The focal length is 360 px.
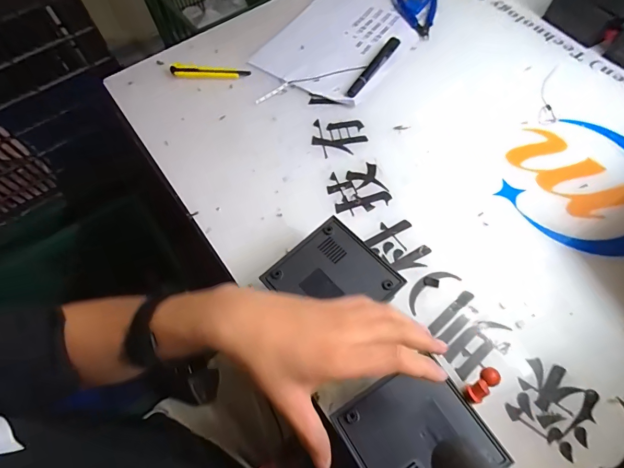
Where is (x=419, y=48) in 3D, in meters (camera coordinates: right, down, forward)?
(0.182, -0.315, 0.611)

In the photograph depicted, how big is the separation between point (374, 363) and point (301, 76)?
47.8cm

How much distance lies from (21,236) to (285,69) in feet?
2.552

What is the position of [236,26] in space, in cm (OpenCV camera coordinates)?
(-13.3, -36.7, 63.7)

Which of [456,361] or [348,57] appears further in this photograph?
[348,57]

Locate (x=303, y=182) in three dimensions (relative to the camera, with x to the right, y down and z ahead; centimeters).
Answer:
(-1.2, -7.0, 48.9)

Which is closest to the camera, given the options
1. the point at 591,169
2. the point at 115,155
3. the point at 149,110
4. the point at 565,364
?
the point at 565,364

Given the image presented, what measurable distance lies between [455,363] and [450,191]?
215 mm

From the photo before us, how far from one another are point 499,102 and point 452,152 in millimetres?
133

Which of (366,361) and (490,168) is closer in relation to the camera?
(366,361)

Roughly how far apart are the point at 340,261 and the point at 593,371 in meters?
0.281

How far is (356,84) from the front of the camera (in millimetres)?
556

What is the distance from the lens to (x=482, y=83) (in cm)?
57.0

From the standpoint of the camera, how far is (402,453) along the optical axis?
302 mm

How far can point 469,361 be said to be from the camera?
0.379 m

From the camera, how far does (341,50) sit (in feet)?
1.991

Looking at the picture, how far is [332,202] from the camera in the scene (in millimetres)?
474

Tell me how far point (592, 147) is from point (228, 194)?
1.667 ft

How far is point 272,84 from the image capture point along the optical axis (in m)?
0.571

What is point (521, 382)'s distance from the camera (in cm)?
36.7

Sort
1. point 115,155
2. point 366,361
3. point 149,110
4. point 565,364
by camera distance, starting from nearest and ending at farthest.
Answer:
point 366,361
point 565,364
point 149,110
point 115,155

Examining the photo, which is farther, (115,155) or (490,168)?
(115,155)

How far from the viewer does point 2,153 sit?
2.384 feet
